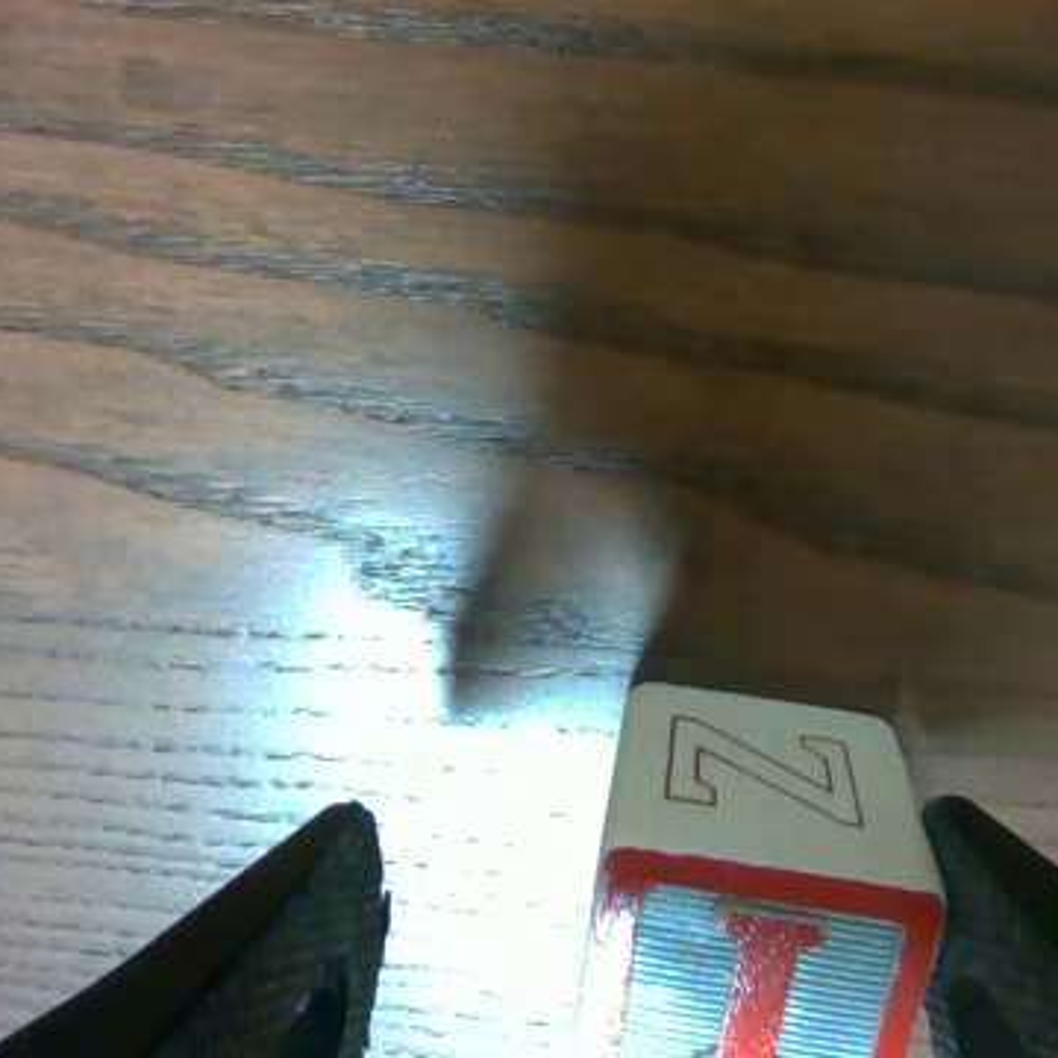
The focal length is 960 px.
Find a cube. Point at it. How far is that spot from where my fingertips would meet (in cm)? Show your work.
Where the fingertips would meet: at (633, 875), depth ≈ 9.5 cm
Cube: at (771, 891), depth ≈ 8.0 cm
Ahead = object depth − fingertip depth = 8.0 − 9.5 = -1.5 cm
Right of the fingertips ≈ 1.2 cm
Down from the fingertips ≈ -0.4 cm
Total distance = √(ahead² + right² + down²) = √((-1.5)² + 1.2² + (-0.4)²) = 2.0 cm
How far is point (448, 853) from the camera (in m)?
0.118
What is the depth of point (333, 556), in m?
0.108
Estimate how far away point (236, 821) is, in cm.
11.9
